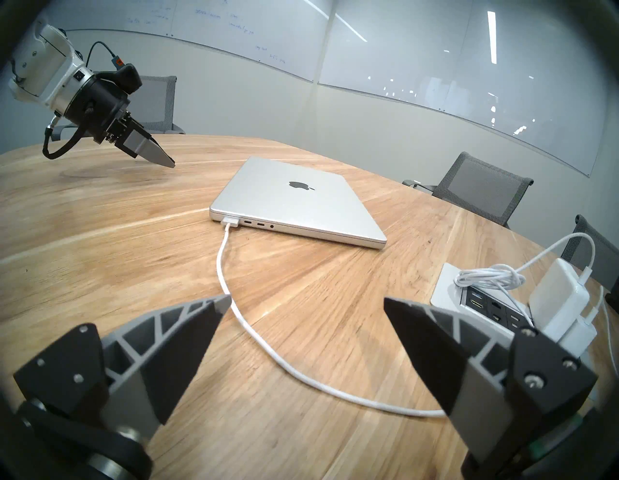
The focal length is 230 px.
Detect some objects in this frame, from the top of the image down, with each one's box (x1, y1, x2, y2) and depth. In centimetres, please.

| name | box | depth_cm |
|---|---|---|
| whiteboard | [47, 0, 333, 80] | 217.0 |
| gray mesh chair | [51, 76, 185, 141] | 109.3 |
| gray mesh chair | [403, 152, 533, 228] | 110.8 |
| silver laptop | [210, 157, 386, 249] | 33.8 |
| white charging cable | [454, 232, 595, 327] | 21.7 |
| table power outlet | [463, 287, 527, 332] | 23.1 |

